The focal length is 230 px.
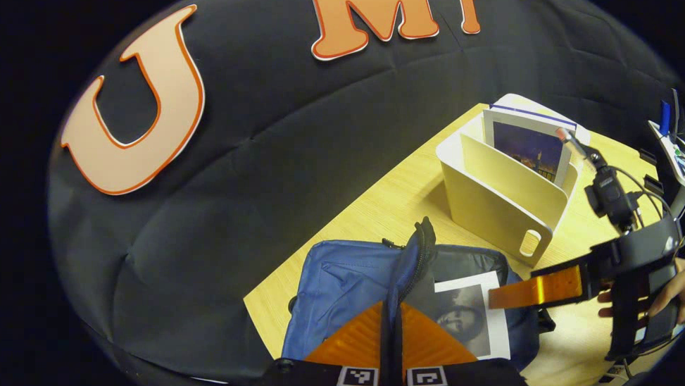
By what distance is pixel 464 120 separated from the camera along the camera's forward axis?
0.696 meters

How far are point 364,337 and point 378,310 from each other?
3.2 cm

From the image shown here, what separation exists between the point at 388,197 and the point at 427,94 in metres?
0.356

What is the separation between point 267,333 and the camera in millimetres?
440

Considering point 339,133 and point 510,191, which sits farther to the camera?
point 339,133

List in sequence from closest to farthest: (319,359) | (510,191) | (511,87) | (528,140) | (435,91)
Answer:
(319,359) < (528,140) < (510,191) < (435,91) < (511,87)

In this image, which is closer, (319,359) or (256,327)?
(319,359)

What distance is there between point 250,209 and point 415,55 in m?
0.549

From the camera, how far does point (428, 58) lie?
46.3 centimetres

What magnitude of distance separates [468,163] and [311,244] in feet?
1.449

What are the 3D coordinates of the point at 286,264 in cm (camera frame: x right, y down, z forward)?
(-15.6, 21.2, 56.6)

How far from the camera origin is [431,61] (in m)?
0.478

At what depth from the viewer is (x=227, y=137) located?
332mm

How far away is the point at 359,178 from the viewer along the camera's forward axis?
0.589 metres

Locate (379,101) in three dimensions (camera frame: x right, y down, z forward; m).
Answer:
(0.077, -0.243, 0.478)

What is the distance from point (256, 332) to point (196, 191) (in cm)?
46.7

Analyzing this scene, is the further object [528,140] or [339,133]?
[339,133]

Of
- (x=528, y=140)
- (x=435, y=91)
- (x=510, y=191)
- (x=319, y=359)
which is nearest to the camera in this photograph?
(x=319, y=359)

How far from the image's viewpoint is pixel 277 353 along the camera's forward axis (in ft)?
1.286

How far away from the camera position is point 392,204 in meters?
0.560

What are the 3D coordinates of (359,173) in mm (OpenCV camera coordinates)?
(43, -57, 579)

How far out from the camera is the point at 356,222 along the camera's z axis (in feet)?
1.863

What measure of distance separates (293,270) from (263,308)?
15.1cm
